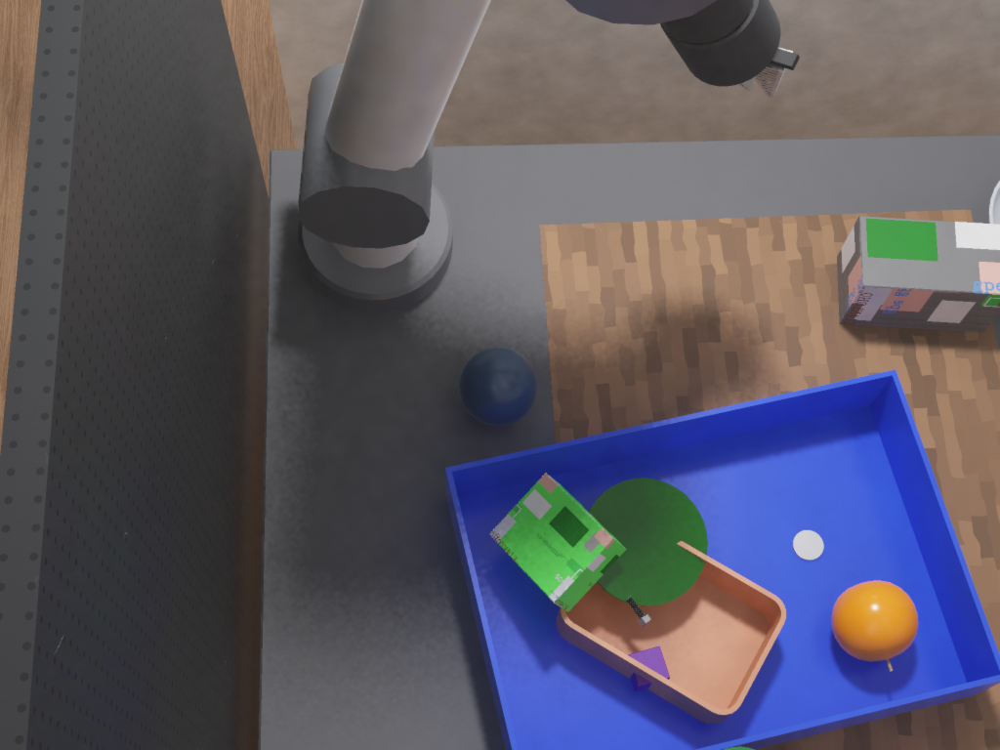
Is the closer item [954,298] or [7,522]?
[7,522]

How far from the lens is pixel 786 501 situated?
122.8 cm

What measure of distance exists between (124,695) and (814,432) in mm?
702

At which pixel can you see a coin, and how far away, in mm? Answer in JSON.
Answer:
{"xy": [808, 545], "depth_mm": 1212}

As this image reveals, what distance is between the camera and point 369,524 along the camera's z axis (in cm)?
121.2

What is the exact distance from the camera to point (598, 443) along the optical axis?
3.861 feet

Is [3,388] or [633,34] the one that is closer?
[633,34]

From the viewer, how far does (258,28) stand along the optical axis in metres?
2.14

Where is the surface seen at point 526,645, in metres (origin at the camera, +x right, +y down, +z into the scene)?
(0.022, 0.219, 1.175)

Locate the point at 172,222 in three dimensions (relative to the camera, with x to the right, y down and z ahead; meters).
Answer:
(-0.205, -0.095, 0.907)

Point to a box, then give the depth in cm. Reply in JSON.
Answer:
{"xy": [920, 274], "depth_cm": 122.5}

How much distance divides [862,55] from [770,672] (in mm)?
746

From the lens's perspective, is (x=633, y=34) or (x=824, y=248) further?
(x=633, y=34)

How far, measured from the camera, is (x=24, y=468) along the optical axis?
60.2 cm

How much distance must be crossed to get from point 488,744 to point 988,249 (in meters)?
0.59

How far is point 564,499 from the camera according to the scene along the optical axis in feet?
3.73

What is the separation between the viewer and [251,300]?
129.0cm

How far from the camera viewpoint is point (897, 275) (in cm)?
122.4

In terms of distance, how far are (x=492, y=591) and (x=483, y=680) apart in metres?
0.07
